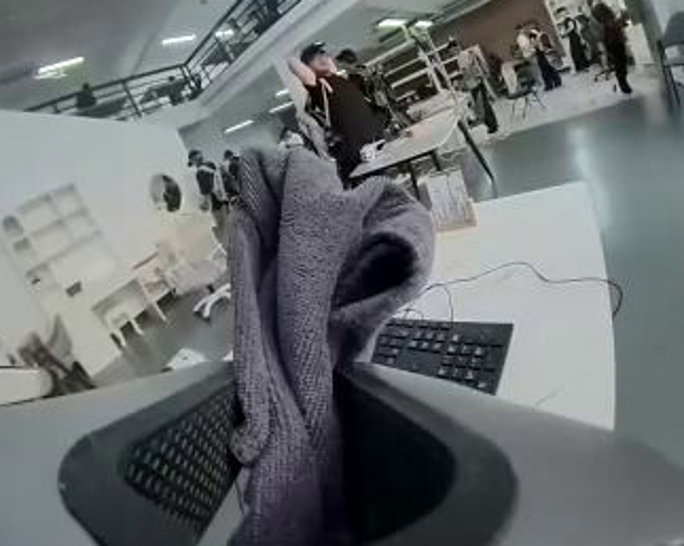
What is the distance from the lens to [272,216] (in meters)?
0.101

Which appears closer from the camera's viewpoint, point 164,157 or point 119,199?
point 119,199

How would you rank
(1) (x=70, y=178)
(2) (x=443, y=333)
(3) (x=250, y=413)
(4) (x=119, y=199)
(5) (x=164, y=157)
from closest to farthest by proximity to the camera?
(3) (x=250, y=413) → (2) (x=443, y=333) → (1) (x=70, y=178) → (4) (x=119, y=199) → (5) (x=164, y=157)

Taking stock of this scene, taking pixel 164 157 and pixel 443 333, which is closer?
pixel 443 333

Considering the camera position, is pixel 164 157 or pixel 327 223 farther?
pixel 164 157

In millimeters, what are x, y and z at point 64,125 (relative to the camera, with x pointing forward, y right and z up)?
(2642, -3254, 1601)

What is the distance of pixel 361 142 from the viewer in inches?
83.21

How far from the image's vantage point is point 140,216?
341.5cm

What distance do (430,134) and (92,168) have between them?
3.677m

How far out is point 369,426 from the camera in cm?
9.1

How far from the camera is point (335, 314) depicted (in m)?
0.100

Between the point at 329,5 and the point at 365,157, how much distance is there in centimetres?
296.3

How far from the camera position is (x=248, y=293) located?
9.5 cm

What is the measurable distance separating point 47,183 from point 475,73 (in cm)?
602.4

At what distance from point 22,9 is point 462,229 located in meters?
6.982

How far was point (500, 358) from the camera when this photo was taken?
396mm

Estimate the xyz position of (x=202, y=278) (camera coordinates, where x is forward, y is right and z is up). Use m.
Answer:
(2.757, -1.258, -0.080)

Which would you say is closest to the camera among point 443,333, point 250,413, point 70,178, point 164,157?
point 250,413

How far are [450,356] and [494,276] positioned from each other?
203 mm

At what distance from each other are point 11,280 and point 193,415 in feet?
12.470

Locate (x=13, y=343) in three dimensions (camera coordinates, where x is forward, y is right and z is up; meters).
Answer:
(2.190, -3.077, -0.876)

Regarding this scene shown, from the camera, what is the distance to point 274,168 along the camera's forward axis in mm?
108

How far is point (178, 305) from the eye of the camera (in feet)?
11.408
